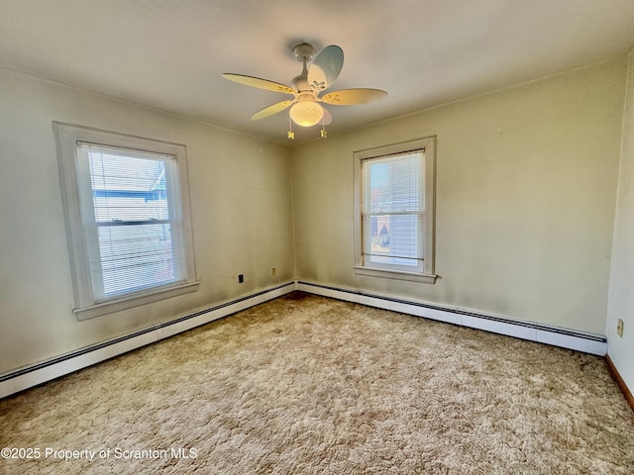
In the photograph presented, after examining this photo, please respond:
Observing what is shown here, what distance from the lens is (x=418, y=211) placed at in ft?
10.1

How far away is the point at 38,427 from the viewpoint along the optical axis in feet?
5.28

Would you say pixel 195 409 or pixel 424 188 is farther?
pixel 424 188

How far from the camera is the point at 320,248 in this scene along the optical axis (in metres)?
4.02

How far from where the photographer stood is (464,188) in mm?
2752

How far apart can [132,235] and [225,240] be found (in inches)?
40.6

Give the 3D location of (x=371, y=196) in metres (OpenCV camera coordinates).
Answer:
(0.72, -0.54, 3.45)

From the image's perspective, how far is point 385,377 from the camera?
6.56ft

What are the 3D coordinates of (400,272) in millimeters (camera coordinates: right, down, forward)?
(1038, 436, 3258)

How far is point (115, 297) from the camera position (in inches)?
97.2

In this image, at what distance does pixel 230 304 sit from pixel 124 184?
5.81ft

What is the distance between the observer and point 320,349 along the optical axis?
7.98 ft

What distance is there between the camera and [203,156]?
10.2 ft

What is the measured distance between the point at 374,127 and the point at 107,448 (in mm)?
3659

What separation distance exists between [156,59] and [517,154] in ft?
10.1

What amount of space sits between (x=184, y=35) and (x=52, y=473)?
249 centimetres

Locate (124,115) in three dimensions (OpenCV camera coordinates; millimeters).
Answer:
(-1823, -1157, 2484)

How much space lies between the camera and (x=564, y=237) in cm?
229

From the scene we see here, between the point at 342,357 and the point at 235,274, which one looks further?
the point at 235,274

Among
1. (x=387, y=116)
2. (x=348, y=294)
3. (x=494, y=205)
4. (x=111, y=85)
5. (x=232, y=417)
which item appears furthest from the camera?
(x=348, y=294)

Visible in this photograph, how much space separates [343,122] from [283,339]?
259cm

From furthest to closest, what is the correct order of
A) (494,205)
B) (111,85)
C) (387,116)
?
(387,116) → (494,205) → (111,85)

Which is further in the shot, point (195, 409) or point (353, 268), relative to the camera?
point (353, 268)
